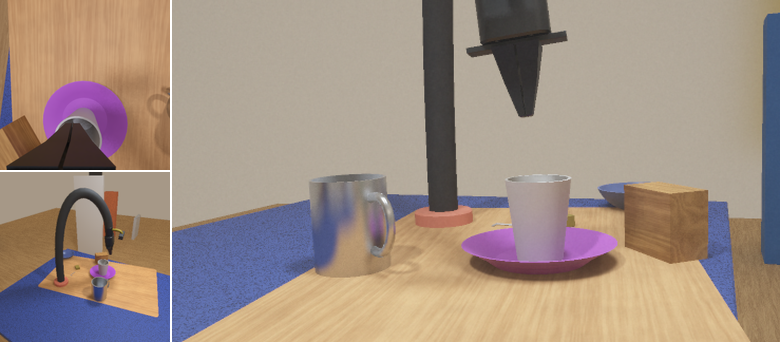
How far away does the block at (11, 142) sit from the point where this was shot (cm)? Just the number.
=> 23.9
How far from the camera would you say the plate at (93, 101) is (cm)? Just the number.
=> 28.9
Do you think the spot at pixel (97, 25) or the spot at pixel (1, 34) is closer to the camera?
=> spot at pixel (97, 25)
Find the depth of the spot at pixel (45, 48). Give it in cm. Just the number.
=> 29.1
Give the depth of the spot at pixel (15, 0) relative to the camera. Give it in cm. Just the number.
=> 28.6
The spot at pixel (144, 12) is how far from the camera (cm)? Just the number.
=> 26.7
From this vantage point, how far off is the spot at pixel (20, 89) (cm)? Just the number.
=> 30.5
